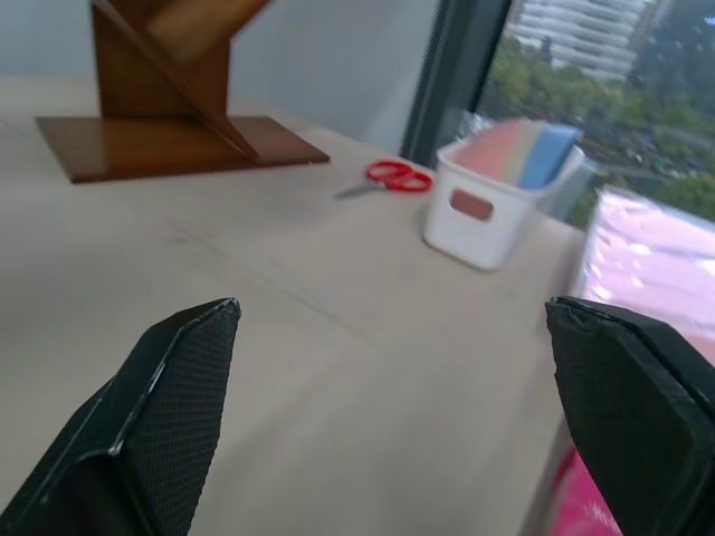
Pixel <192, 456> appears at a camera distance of 7.3 cm.
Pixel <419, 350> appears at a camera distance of 31.0 cm.
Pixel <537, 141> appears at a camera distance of 40.8 cm.
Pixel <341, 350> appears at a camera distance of 29.4 cm.
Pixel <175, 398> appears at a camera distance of 6.9 cm.
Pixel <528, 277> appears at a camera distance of 43.5 cm.
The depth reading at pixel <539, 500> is 22.7 cm.
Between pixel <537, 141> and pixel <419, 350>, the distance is 23.8 cm.
